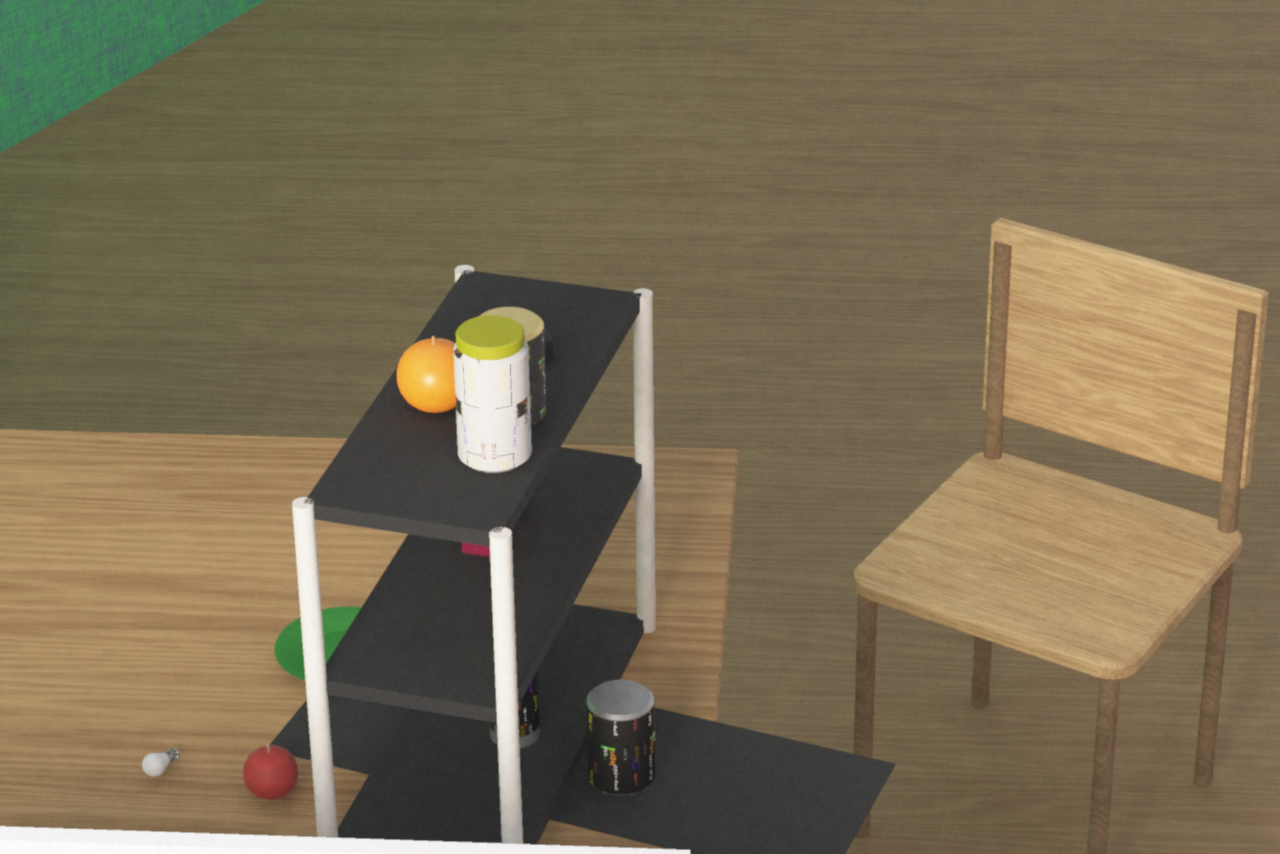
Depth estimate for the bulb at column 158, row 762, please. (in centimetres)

About 376 centimetres from the camera.

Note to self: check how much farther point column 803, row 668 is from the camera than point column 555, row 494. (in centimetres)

It's 158 centimetres deeper.

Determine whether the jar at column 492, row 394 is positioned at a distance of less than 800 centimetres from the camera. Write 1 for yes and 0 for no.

1

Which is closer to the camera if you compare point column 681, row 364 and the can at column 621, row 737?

The can at column 621, row 737, by the look of it.

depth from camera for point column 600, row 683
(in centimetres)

Around 388 centimetres.

